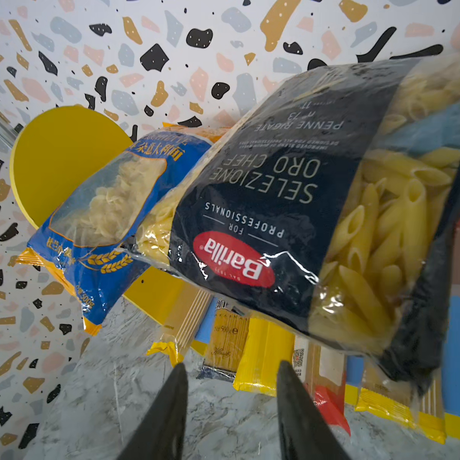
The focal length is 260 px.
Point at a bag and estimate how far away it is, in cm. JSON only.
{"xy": [308, 222], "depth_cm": 13.3}
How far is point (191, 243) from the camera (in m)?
0.18
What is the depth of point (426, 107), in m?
0.13
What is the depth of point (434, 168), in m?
0.11
